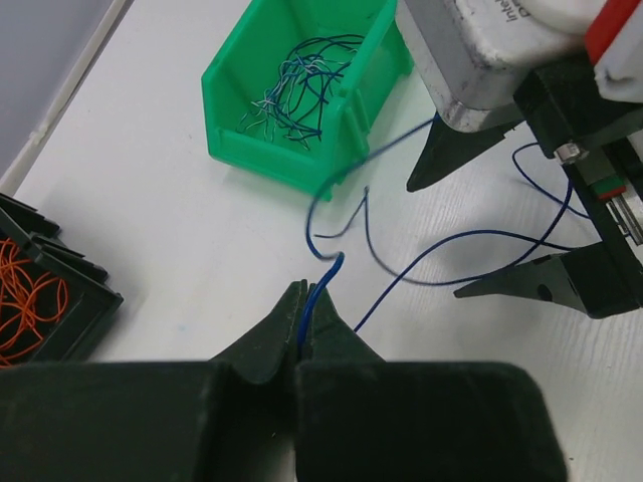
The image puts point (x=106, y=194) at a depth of 39.4 centimeters.
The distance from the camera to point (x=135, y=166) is 39.5 centimeters.
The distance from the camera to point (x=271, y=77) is 34.8 centimeters.
